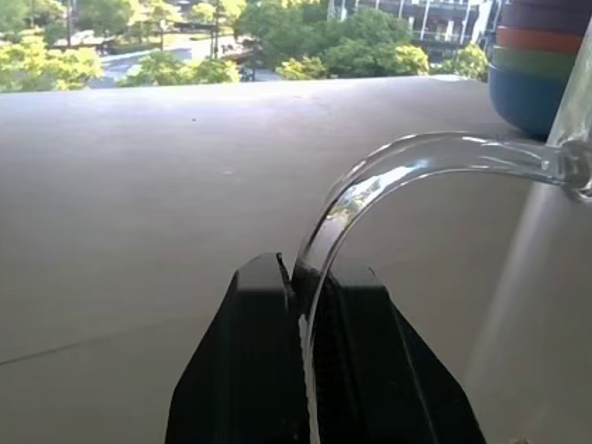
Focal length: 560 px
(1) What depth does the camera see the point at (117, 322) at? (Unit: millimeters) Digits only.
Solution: 194
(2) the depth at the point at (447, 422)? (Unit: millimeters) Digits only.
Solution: 65
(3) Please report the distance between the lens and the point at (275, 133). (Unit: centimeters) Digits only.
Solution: 43.7
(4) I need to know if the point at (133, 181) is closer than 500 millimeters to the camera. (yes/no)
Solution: Yes
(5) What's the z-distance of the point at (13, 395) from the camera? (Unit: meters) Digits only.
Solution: 0.154
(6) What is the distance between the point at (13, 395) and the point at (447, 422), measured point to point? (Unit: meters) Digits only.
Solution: 0.137
